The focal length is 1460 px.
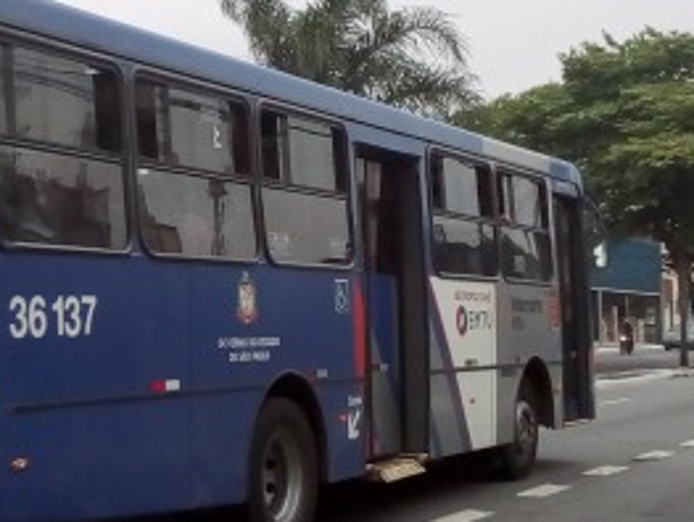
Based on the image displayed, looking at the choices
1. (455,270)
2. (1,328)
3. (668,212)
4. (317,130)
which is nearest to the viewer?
(1,328)

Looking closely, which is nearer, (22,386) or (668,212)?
(22,386)

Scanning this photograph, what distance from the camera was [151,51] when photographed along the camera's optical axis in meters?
8.18

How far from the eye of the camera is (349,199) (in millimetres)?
10492

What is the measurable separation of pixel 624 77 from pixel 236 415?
39.9 meters

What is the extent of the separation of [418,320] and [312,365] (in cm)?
198

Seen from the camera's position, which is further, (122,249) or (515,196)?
(515,196)

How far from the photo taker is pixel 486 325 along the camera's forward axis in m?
12.9

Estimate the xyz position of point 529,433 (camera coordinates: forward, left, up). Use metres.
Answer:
(14.35, -1.73, -1.65)

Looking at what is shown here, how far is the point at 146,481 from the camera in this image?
305 inches

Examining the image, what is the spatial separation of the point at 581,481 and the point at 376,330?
173 inches

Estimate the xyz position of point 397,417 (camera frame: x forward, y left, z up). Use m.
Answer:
(11.33, -0.37, -1.20)

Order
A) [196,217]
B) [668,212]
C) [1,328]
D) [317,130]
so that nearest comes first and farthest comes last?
[1,328], [196,217], [317,130], [668,212]

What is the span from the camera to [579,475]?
586 inches

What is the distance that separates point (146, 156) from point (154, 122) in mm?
238

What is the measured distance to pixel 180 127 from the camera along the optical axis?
838cm

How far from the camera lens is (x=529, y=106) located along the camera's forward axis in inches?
1865

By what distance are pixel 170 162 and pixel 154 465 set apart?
171cm

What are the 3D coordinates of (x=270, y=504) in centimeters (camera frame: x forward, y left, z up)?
(929, 49, -154)

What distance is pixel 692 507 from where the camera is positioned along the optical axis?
1273 centimetres

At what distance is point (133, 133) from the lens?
7.91 meters

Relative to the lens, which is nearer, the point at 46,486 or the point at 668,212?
the point at 46,486

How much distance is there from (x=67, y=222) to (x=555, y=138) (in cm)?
4034
